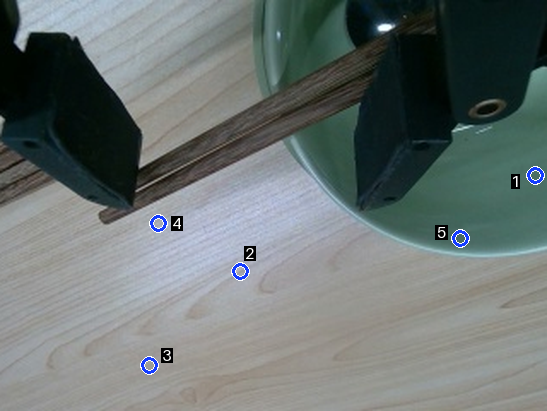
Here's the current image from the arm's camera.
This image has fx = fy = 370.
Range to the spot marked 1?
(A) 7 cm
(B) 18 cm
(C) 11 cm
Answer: C
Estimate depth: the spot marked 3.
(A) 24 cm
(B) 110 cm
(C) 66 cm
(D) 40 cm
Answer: A
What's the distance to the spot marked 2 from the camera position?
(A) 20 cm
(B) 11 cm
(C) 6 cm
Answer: A
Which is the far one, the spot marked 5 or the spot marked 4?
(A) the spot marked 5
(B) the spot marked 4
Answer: B
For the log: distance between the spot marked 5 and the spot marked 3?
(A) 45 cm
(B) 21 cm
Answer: B
